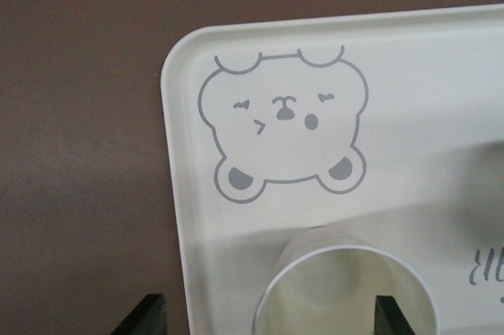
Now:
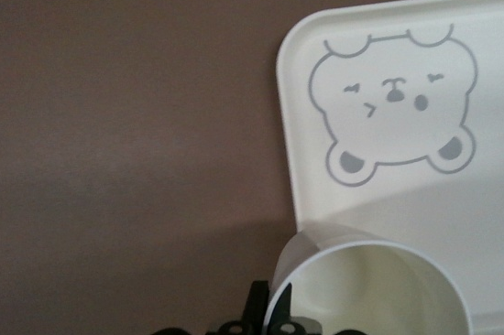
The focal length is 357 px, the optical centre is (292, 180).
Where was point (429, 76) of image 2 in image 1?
[319, 96]
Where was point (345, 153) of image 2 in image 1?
[233, 169]
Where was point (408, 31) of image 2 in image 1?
[298, 51]
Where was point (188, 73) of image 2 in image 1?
[78, 83]
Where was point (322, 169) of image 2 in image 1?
[210, 185]
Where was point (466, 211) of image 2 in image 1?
[357, 233]
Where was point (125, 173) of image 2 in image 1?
[9, 181]
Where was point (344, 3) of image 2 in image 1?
[237, 20]
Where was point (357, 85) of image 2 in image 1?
[247, 102]
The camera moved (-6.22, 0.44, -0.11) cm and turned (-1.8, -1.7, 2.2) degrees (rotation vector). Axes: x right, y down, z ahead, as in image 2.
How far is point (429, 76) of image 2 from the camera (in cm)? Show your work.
Same point in image 1: (319, 96)
Lens distortion: small
Corrected for the turn = (319, 96) rotated by (1.8, 1.7, -2.2) degrees = (326, 83)
Disparity in x = 326 − 429 = -103 px
Pixels from centre = 326 − 292 = 34 px
Depth = (focal length × move right − pixels from centre × move ahead) ÷ disparity = (357 × (-6.22) − 34 × (-0.11)) ÷ (-103) = (-2220.54 − (-3.74)) ÷ (-103) = -2216.8 ÷ (-103) = 21.5 cm
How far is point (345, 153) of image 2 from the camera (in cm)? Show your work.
Same point in image 1: (233, 169)
Lens distortion: small
Corrected for the turn = (233, 169) rotated by (1.8, 1.7, -2.2) degrees = (243, 160)
Disparity in x = 243 − 345 = -102 px
Pixels from centre = 243 − 292 = -49 px
Depth = (focal length × move right − pixels from centre × move ahead) ÷ disparity = (357 × (-6.22) − (-49) × (-0.11)) ÷ (-102) = (-2220.54 − 5.39) ÷ (-102) = -2225.93 ÷ (-102) = 21.8 cm
